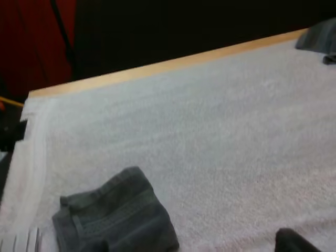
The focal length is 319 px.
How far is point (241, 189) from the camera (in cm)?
48.4
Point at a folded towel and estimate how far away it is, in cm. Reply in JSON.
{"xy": [113, 217], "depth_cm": 46.5}
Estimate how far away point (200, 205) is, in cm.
47.7
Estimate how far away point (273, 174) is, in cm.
49.4
